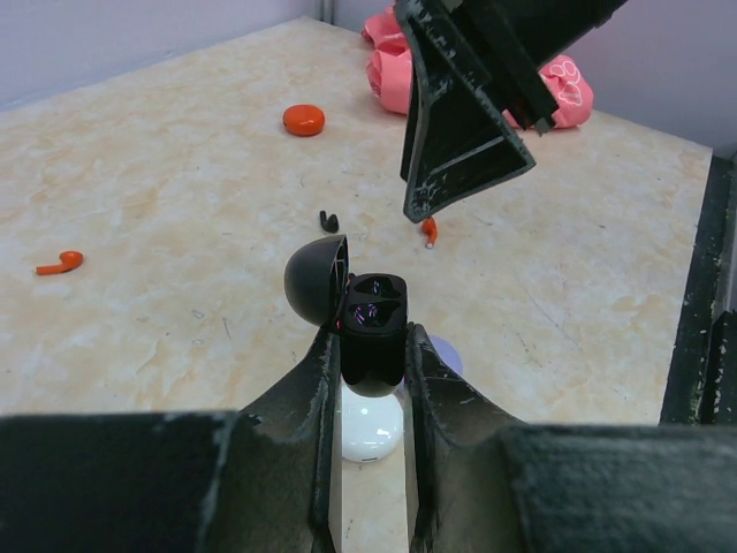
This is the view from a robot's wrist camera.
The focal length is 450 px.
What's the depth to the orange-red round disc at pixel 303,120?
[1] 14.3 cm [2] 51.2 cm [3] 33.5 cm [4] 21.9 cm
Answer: [2] 51.2 cm
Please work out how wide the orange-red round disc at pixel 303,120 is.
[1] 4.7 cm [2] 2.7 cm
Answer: [1] 4.7 cm
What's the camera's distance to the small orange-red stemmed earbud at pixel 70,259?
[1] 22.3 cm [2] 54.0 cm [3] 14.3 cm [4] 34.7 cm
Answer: [4] 34.7 cm
